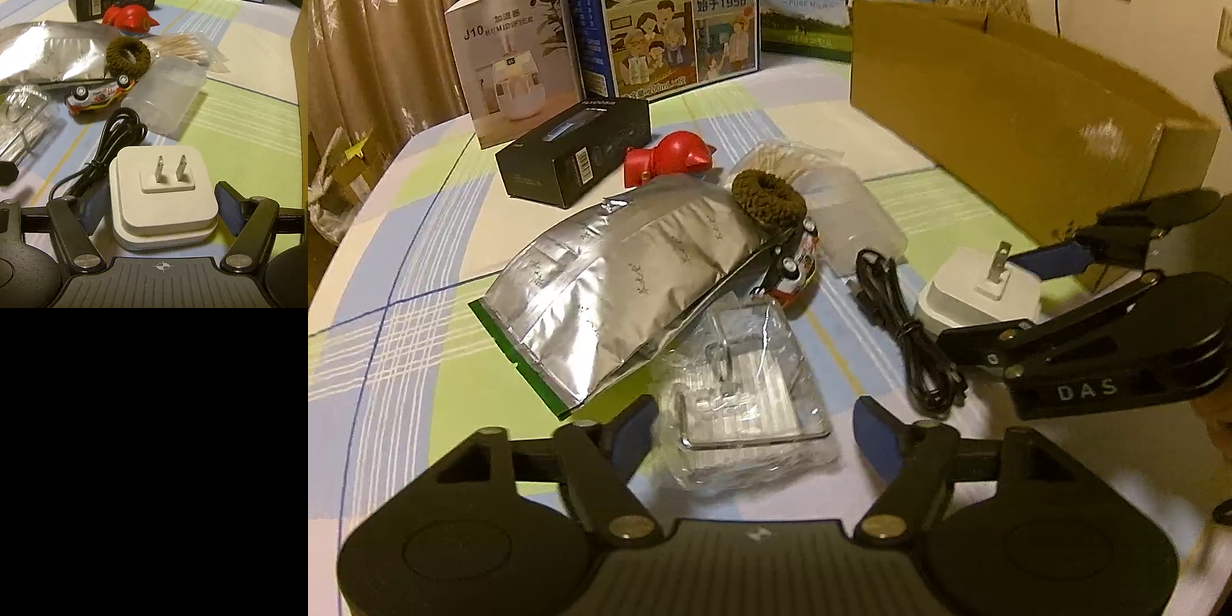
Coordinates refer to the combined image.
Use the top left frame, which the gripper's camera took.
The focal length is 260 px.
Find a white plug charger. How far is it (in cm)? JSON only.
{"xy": [163, 196], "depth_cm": 12.6}
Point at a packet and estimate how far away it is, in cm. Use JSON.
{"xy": [1, 124], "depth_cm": 16.8}
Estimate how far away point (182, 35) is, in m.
0.305
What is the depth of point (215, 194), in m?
0.129
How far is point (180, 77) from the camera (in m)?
0.243
